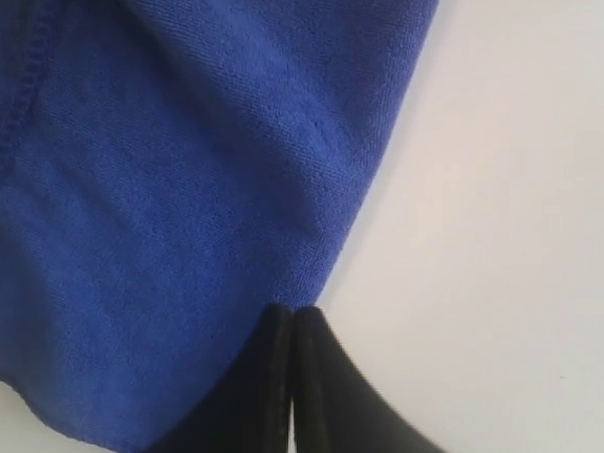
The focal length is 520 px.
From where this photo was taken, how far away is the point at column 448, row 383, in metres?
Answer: About 0.227m.
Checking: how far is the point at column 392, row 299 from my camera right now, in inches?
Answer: The point at column 392, row 299 sits about 8.7in away.
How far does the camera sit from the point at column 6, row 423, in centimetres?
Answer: Estimated at 23.4cm.
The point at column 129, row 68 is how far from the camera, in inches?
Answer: It's 7.5in away.
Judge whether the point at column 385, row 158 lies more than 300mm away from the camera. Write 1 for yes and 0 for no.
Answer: 0
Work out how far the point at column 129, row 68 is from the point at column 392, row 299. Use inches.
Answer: Estimated: 5.5in.
